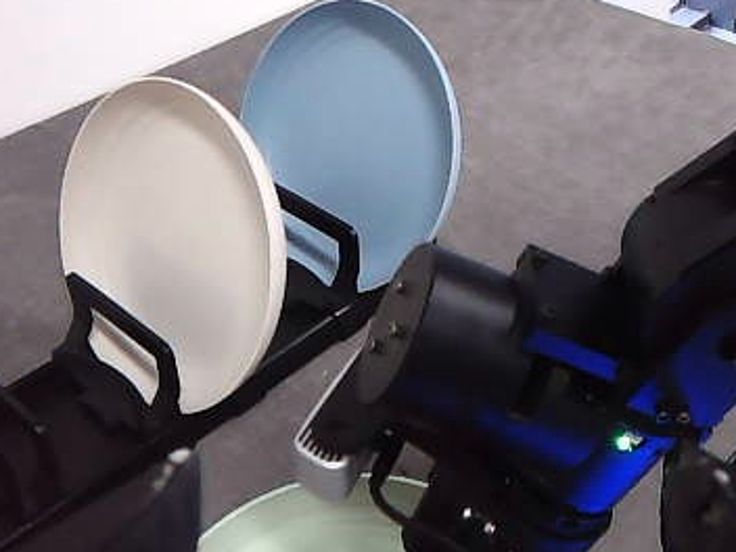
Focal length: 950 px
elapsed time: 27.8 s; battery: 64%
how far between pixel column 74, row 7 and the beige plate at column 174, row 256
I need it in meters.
around 0.400 m
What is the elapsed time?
27.8 s
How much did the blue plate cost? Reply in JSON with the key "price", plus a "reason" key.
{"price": null, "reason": "The photo can't show what the plate cost."}
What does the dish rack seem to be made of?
It seems to be made of black plastic or coated metal.
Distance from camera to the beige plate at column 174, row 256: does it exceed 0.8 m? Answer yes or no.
no
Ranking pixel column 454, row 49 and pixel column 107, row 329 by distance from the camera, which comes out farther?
pixel column 454, row 49
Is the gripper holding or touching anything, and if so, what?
It doesn't clearly appear to be holding anything, though its finger is close to the green dish.
